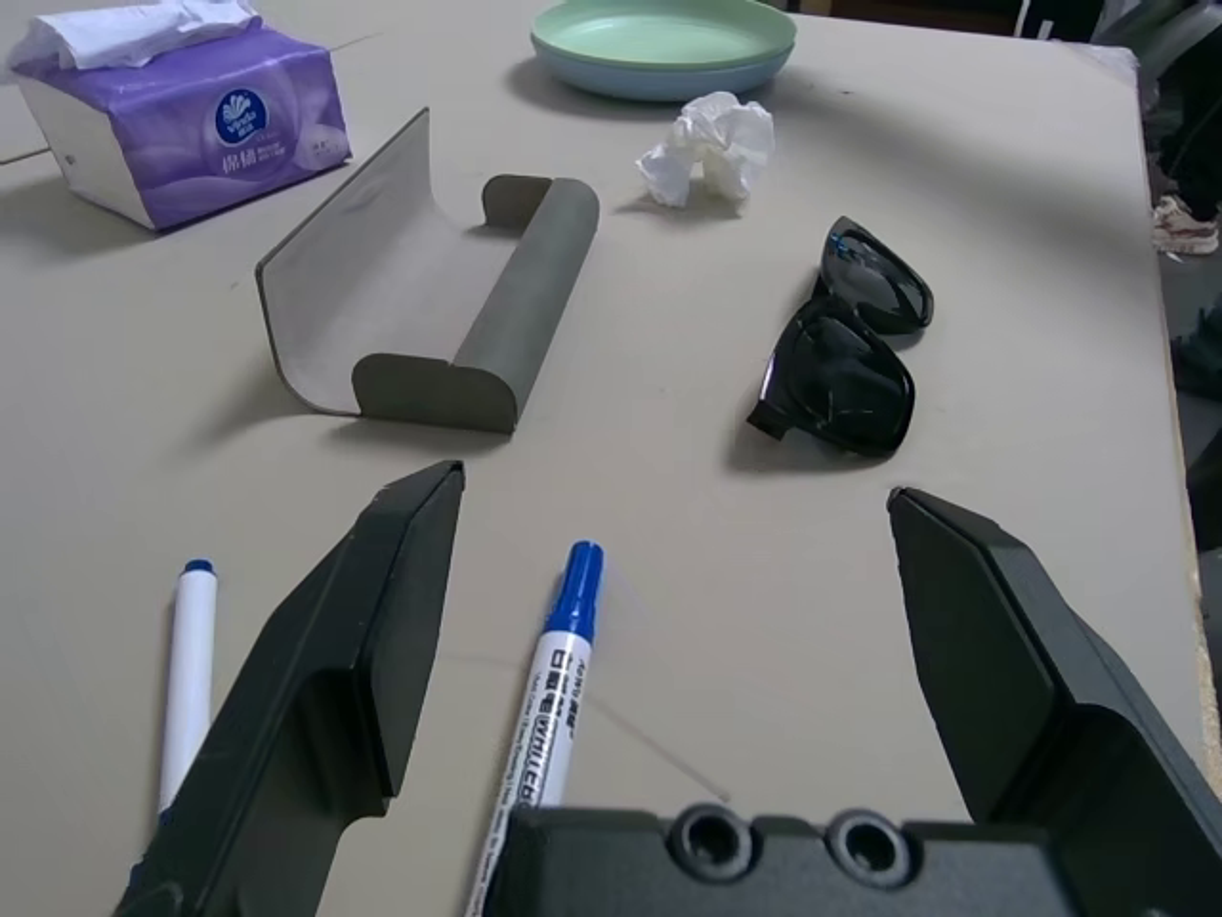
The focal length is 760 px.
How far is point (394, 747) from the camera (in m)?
0.088
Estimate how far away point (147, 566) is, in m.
0.224
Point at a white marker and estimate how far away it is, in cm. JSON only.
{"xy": [188, 682], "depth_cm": 19.1}
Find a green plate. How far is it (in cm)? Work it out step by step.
Position in the image: (621, 33)
Opposite edges: (533, 35), (795, 35)
Span in pixels = 795 − 533 = 262 px
Actual span ≈ 19.1 cm
Depth = focal length × actual span / span in pixels = 760 × 19.1 / 262 = 55.4 cm
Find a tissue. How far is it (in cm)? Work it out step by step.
Position in the image: (722, 134)
Opposite edges: (668, 206), (757, 106)
Span in pixels = √((757 − 668)² + (206 − 106)²) = 134 px
Actual span ≈ 6.5 cm
Depth = focal length × actual span / span in pixels = 760 × 6.5 / 134 = 36.9 cm
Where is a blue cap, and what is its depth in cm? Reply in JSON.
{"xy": [575, 610], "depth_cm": 20.2}
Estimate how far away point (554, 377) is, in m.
0.293
